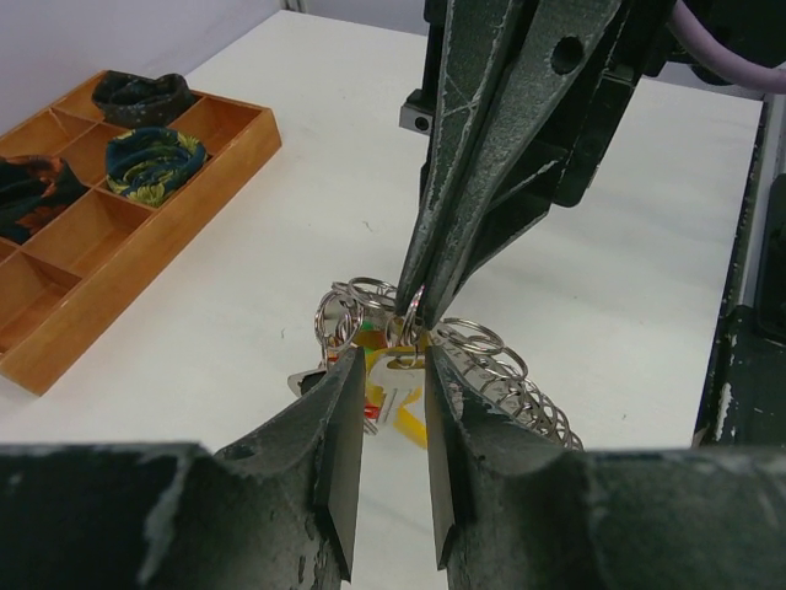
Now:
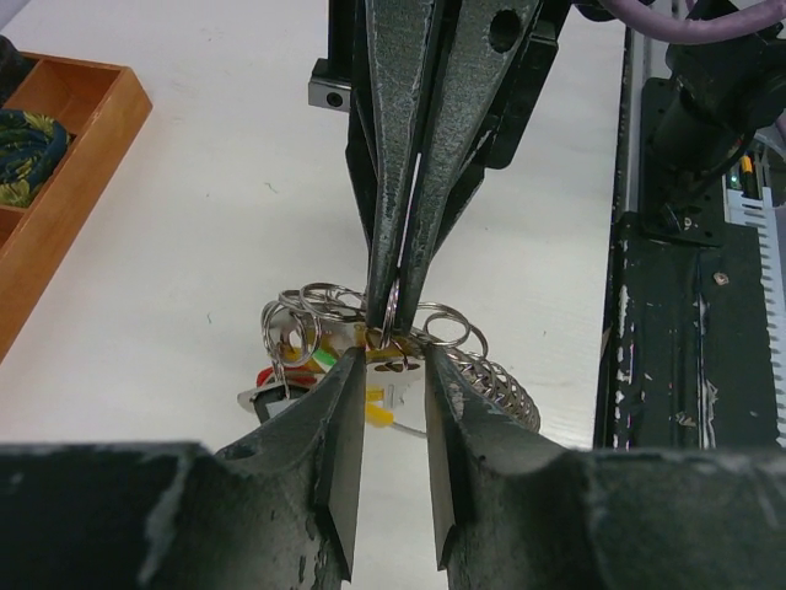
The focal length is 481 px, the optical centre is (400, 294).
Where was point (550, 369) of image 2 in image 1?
hidden
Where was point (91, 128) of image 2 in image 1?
[226, 152]
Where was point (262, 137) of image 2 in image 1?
[370, 181]
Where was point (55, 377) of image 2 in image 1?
[137, 359]
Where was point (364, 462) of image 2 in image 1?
[400, 511]
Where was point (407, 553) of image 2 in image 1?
out of view
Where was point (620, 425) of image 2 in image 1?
hidden
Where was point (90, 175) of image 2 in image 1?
[215, 191]
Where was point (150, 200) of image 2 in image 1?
[259, 221]
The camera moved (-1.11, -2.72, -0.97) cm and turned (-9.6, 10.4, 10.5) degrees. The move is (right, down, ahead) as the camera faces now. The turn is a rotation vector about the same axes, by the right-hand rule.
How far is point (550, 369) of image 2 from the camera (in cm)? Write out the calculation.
Match in image 1: hidden, so can't triangulate
Depth: about 36.1 cm
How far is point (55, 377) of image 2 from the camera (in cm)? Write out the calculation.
Match in image 1: (137, 359)
Lens distortion: small
Without the rotation = (137, 359) rotated by (9.6, -10.4, -10.5) degrees = (28, 342)
Shift in y = 342 - 377 = -35 px
Pixels from centre = 342 - 294 = 48 px
Depth = (focal length * move down - pixels from centre * move ahead) / shift = (481 * (-2.72) - 48 * (-0.97)) / (-35) = (-1308.32 - (-46.56)) / (-35) = -1261.76 / (-35) = 36.1 cm
